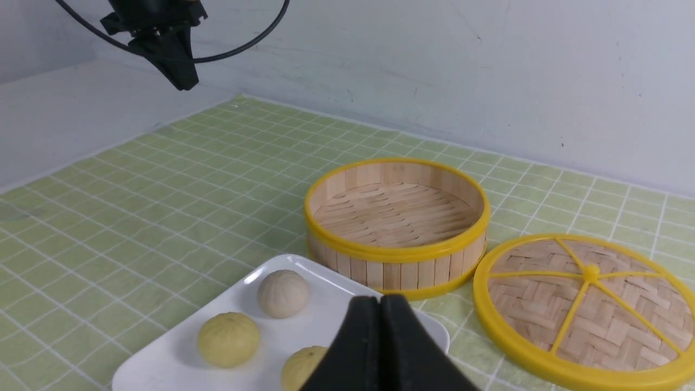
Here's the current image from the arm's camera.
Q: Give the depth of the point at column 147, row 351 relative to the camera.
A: Around 0.464 m.
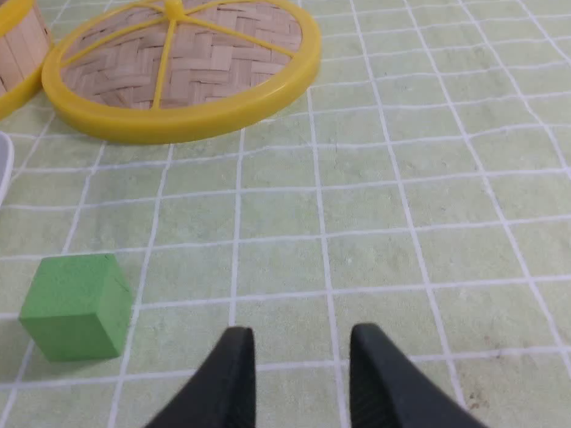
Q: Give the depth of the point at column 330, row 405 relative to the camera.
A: Around 0.227 m.
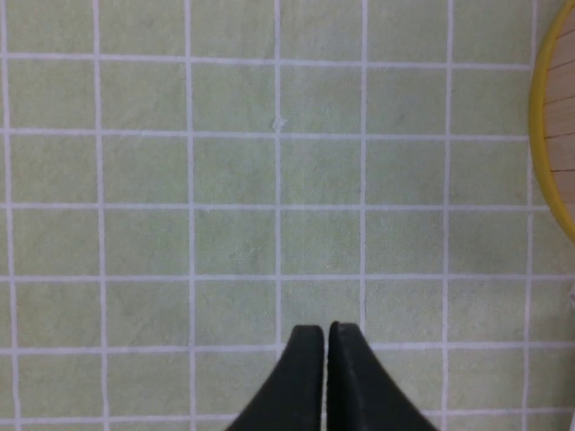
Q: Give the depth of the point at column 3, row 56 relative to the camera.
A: Around 0.293 m.
